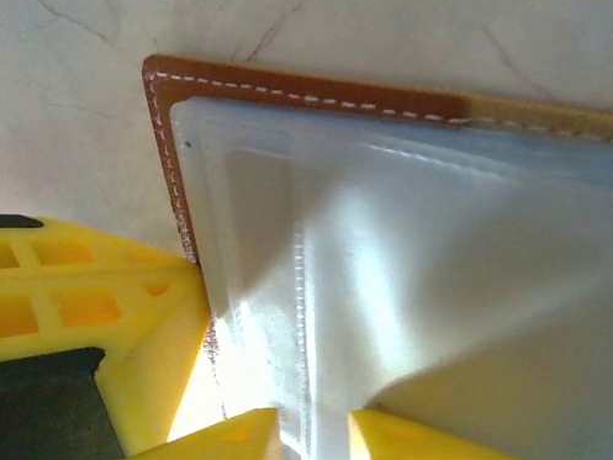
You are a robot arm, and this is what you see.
**Question:** Between the surface at (x=227, y=105) and the surface at (x=89, y=248), which is further from where the shot was taken?
**Answer:** surface at (x=89, y=248)

**Question:** Give me the range from the camera to the surface at (x=8, y=231). (Unit: millimetres)
**Answer:** 96

**Question:** Camera-to-surface at (x=431, y=42) range? (Unit: millimetres)
**Answer:** 61

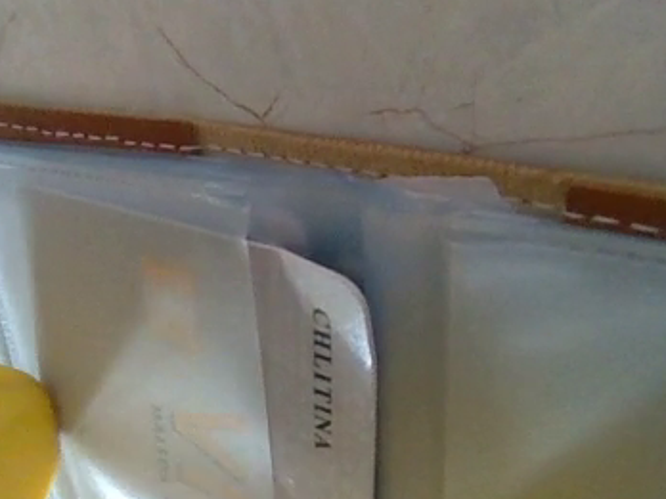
**Question:** Between the surface at (x=395, y=285) and the surface at (x=90, y=226), which is further from where the shot was taken?
**Answer:** surface at (x=90, y=226)

**Question:** Give me the range from the camera to the surface at (x=238, y=276). (Unit: millimetres)
**Answer:** 86

**Question:** Camera-to-surface at (x=215, y=373) range? (Unit: millimetres)
**Answer:** 93

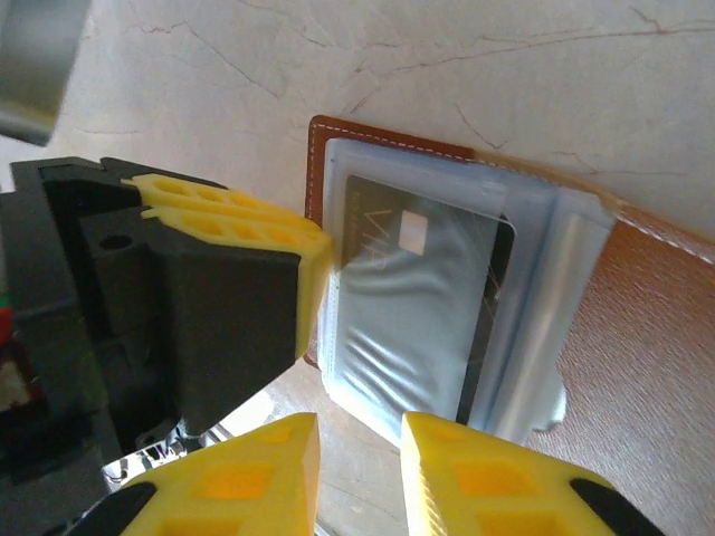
**Question:** Between the surface at (x=456, y=444) and the surface at (x=569, y=347), which is further from where the shot was taken?
**Answer:** surface at (x=569, y=347)

**Question:** Give me the range from the camera to the surface at (x=489, y=357). (Unit: millimetres)
**Answer:** 123

**Question:** Camera-to-surface at (x=225, y=296) range? (Unit: millimetres)
**Answer:** 103

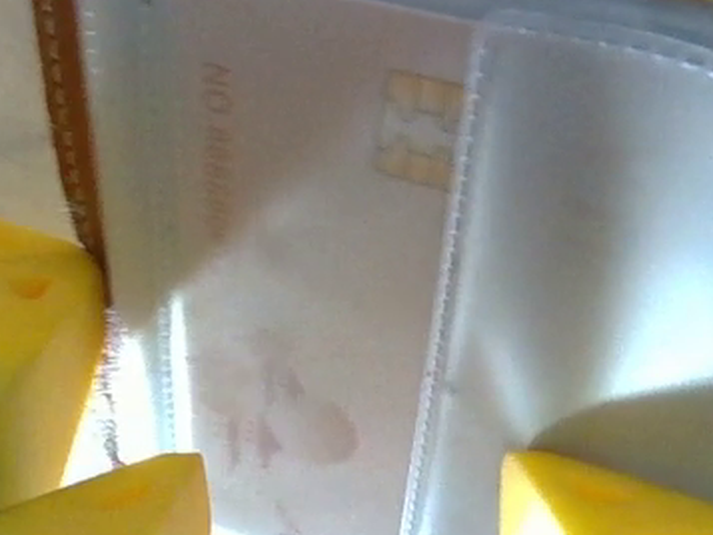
**Question:** Between the surface at (x=218, y=342) and the surface at (x=302, y=80), which is further from where the shot was taken?
**Answer:** surface at (x=218, y=342)

**Question:** Give me the range from the camera to the surface at (x=486, y=490). (Unit: millimetres)
**Answer:** 100

**Question:** Camera-to-surface at (x=390, y=150) range? (Unit: millimetres)
**Answer:** 80

